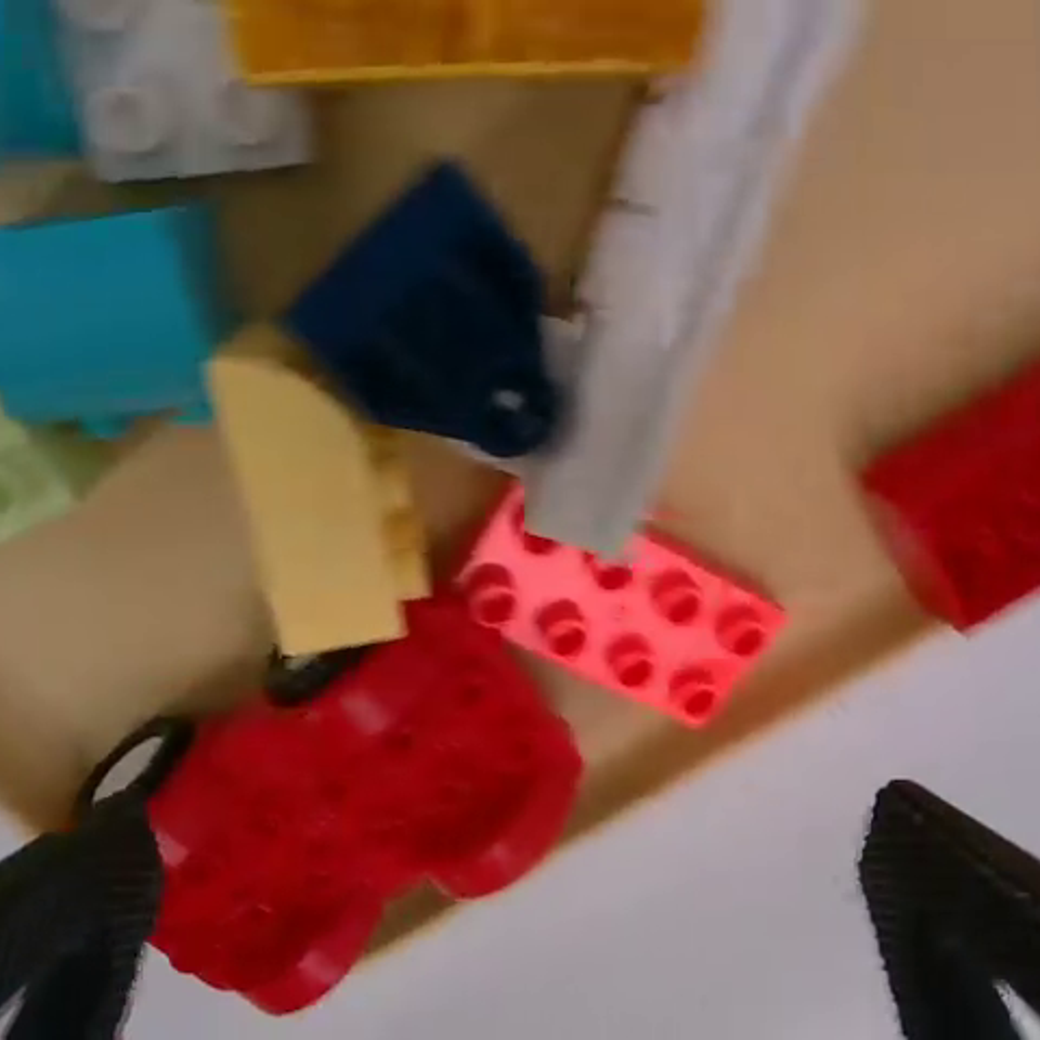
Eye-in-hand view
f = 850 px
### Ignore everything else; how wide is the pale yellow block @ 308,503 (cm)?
about 2.5 centimeters

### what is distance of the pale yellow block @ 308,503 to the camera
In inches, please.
about 5.1 inches

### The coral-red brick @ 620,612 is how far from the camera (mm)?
about 167 millimeters

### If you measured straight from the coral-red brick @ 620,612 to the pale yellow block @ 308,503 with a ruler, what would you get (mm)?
about 68 millimeters

